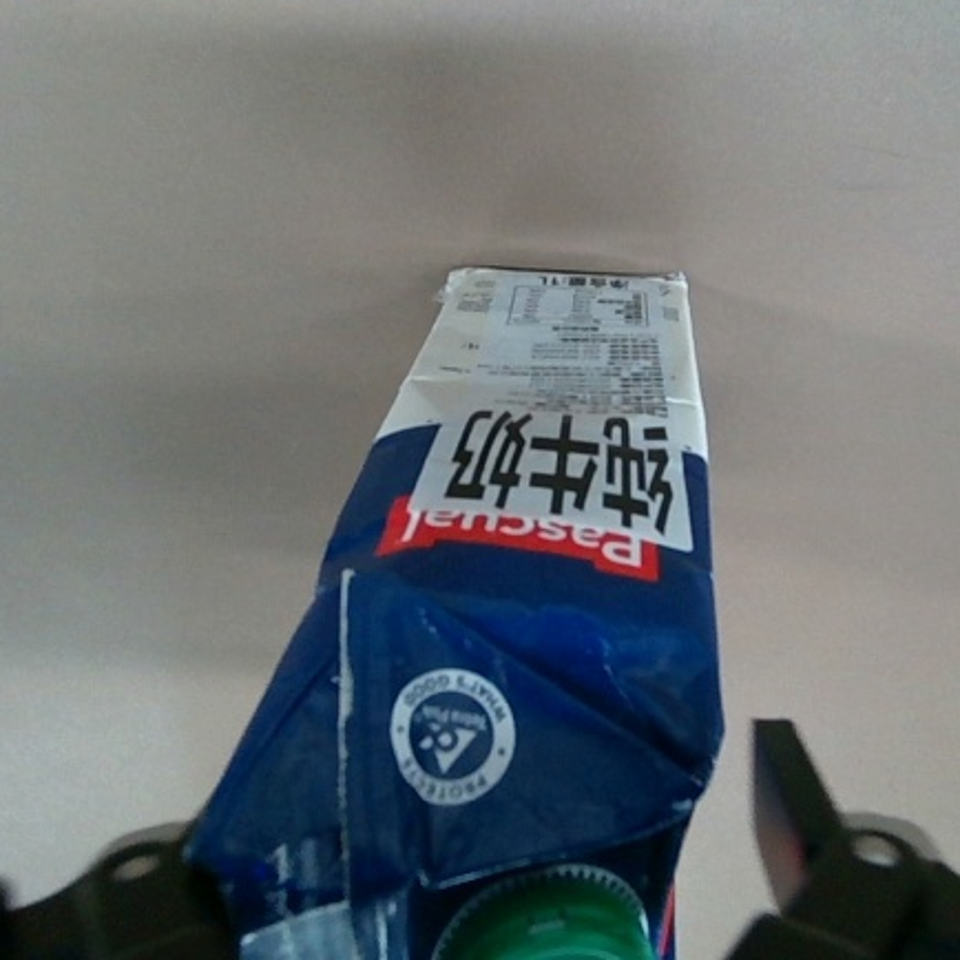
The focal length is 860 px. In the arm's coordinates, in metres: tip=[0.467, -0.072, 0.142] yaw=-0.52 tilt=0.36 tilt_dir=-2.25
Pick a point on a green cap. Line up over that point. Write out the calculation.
Green cap: at (567, 910)
Going straight down, the gripper lands at: (577, 420)
Gap right in the image ≈ 0.011 m
Gap up in the image ≈ 0.027 m (measured parallel to the ground, though from here the point appears below the landing spot)
Image right, in the arm's axes = (cos(yaw), sin(yaw)) = (cos(-0.52), sin(-0.52)) = (0.868, -0.497)
Image up, in the arm's axes = (-sin(yaw), cos(yaw)) = (0.497, 0.868)
Move = gap right × image right + gap up × image up = 0.011 × (0.868, -0.497) + 0.027 × (0.497, 0.868) = (0.023, 0.018) m
Goal = tip + move = (0.467, -0.072) + (0.023, 0.018) = (0.490, -0.054) m
Length of the move = √(0.023² + 0.018²) = 0.029 m
Lined up to begin with (within 0.02 m)? 0.029 ≥ 0.02, so no
